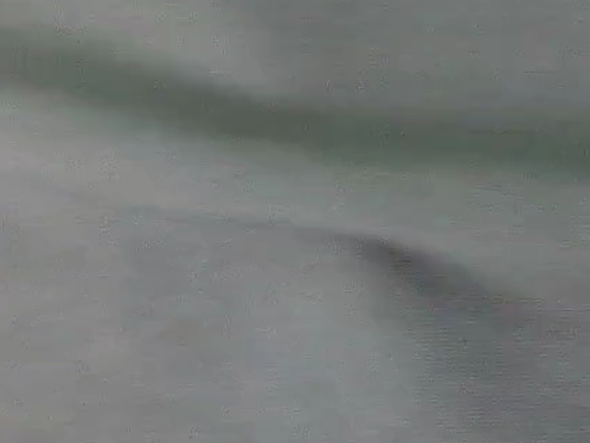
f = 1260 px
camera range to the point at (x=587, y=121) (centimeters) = 23.8
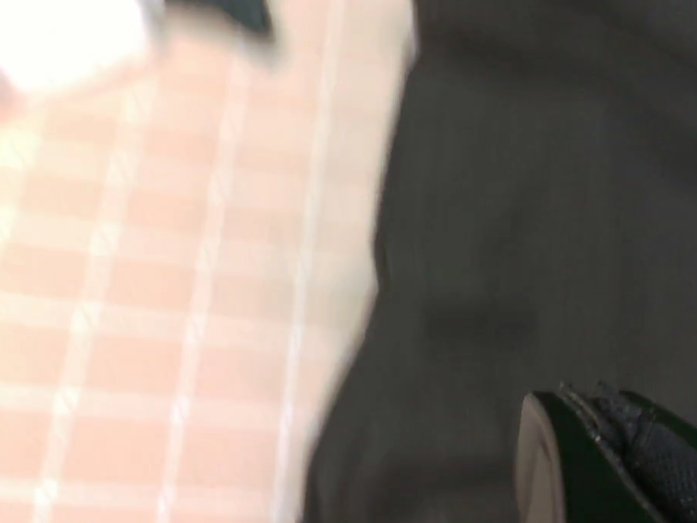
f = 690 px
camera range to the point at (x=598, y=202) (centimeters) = 38.8
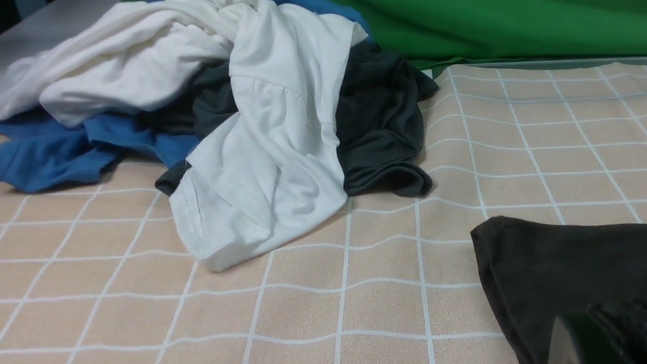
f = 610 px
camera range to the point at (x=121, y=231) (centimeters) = 44.1
